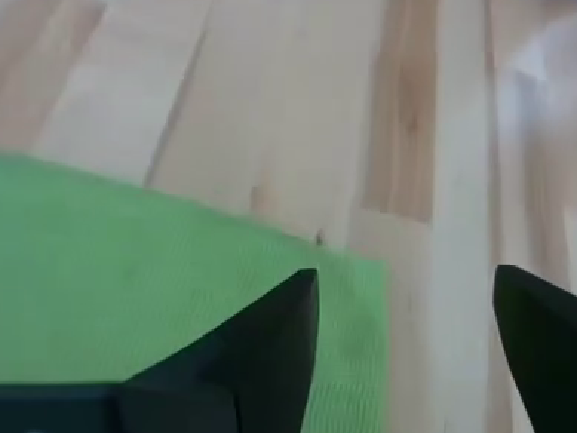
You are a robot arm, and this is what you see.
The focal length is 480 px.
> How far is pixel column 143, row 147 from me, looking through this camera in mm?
approx. 214 millimetres
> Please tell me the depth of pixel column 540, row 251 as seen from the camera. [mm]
approx. 247 millimetres
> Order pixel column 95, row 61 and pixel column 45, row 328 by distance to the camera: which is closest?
pixel column 45, row 328
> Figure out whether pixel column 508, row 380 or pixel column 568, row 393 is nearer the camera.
pixel column 568, row 393
